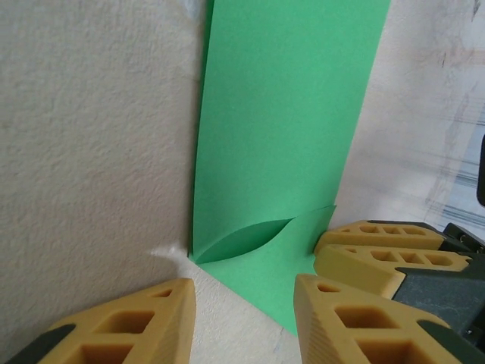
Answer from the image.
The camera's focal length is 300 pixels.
**Question:** Do the fingers need to come up or go down in the wrist cam's view to aim at the paper at (289, 64)?
**Answer:** up

**Question:** Still short of the paper at (289, 64) after the jaws advance 2 centimetres straight ahead? Write 1 for yes and 0 for no.
**Answer:** 1

**Question:** Please say whether the paper at (289, 64) lies to the right of the robot's hand. Write 1 for yes and 0 for no.
**Answer:** 1

